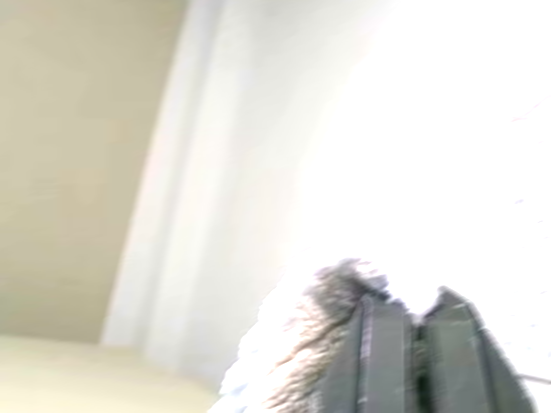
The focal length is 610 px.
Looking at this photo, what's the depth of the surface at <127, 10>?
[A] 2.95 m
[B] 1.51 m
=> [A]
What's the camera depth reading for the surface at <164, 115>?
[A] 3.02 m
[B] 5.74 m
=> [A]
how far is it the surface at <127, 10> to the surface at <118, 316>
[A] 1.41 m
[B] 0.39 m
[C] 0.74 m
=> [A]
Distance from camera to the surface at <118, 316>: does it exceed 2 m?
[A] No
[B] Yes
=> [B]
